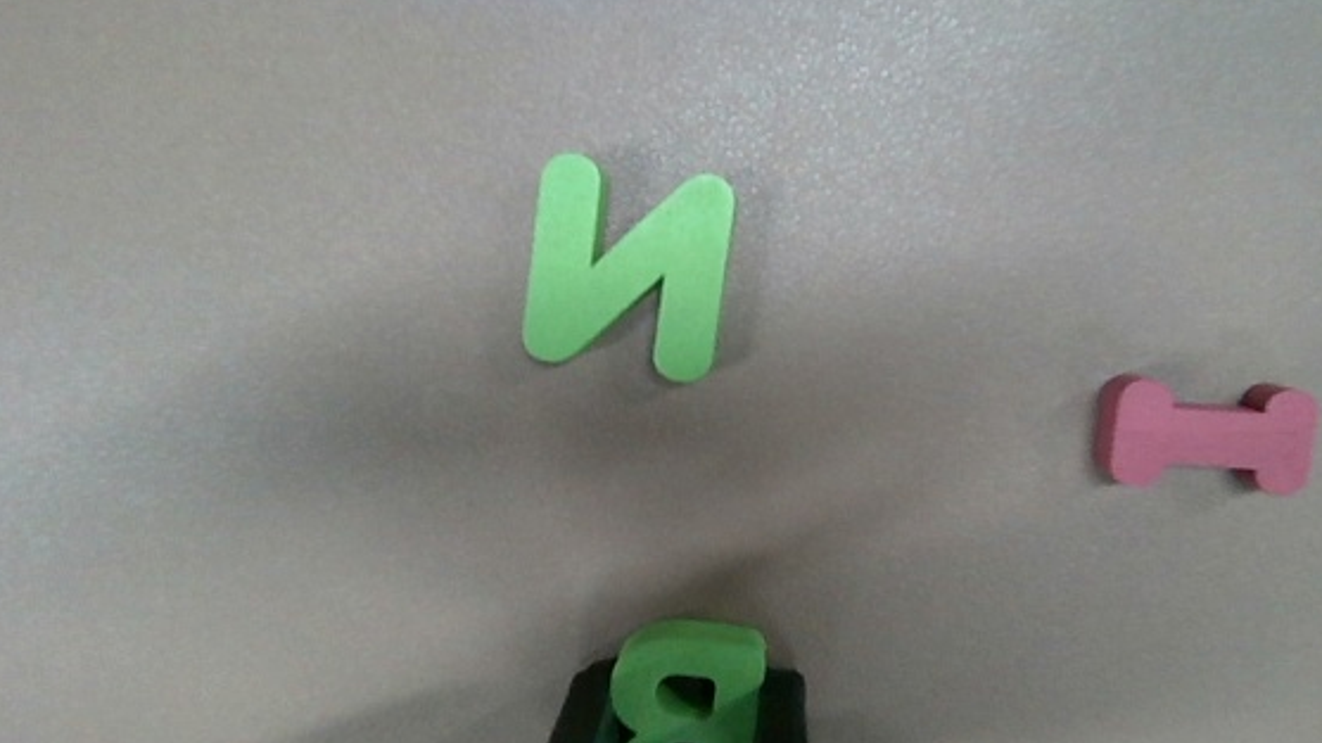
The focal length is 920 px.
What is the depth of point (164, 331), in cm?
14.7
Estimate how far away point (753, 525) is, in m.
0.153
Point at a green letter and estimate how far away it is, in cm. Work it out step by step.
Position in the image: (582, 288)
Opposite edges: (533, 254), (721, 281)
Apparent span = √((721 − 533)² + (281 − 254)²) = 190 px
Real span ≈ 2.9 cm
Distance = focal length × real span ÷ apparent span = 920 × 2.9 ÷ 190 = 14.0 cm
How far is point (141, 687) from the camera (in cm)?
15.6
